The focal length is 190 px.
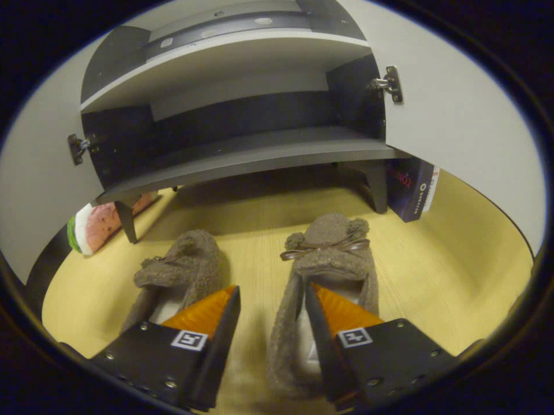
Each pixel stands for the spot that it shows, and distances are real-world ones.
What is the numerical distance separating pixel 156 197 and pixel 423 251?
0.594m

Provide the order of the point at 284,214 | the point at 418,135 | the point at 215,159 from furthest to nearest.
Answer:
the point at 284,214 → the point at 215,159 → the point at 418,135

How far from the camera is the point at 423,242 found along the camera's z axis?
20.6 centimetres

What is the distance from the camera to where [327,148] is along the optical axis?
21.7 centimetres

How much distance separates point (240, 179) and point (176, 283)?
14.21 inches

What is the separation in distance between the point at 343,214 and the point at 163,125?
19.09 inches

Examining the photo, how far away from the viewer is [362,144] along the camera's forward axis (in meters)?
0.224

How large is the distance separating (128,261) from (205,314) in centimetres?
26.4

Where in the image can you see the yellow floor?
(449, 276)

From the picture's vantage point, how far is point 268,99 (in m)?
0.368

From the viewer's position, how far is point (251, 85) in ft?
1.119

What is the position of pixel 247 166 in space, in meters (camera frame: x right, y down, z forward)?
(-0.033, -0.053, 0.206)

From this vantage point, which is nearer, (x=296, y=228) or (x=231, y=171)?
(x=231, y=171)

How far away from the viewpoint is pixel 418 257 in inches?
7.35

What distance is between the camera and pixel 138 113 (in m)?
0.290

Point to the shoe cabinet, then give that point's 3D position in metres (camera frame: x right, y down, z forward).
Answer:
(246, 155), at (-0.038, -0.075, 0.226)

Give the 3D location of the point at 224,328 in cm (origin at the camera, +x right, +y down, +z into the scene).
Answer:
(-2.9, 7.9, 8.1)

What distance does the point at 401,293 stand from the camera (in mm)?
152

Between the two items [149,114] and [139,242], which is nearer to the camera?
[139,242]
